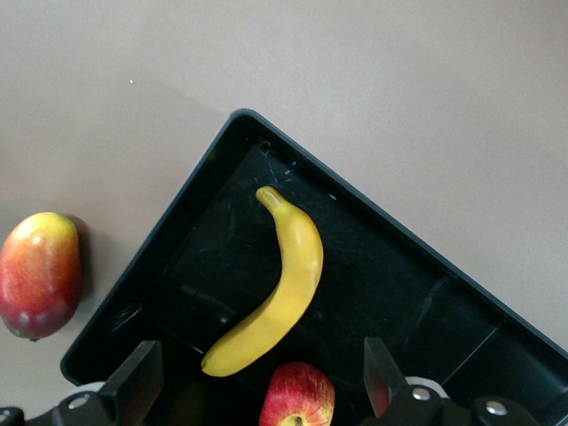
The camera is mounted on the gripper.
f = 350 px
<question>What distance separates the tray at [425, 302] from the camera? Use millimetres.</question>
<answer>337</answer>
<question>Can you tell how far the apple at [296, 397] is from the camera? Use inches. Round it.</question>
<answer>12</answer>
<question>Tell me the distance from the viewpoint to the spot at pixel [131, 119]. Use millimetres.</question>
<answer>317</answer>
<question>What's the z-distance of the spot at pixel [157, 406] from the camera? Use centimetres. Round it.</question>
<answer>28</answer>
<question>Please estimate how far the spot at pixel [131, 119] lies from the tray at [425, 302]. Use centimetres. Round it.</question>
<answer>33</answer>
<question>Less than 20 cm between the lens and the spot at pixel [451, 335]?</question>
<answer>no</answer>
